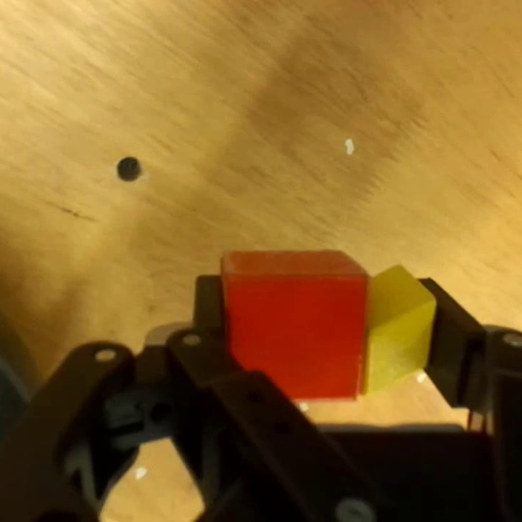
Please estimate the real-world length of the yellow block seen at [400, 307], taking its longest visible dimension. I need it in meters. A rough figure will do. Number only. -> 0.03
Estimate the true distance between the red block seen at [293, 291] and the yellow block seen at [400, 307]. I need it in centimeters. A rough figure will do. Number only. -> 3
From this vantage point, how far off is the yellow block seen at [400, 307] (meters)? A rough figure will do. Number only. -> 0.15
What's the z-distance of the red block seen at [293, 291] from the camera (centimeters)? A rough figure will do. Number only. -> 14
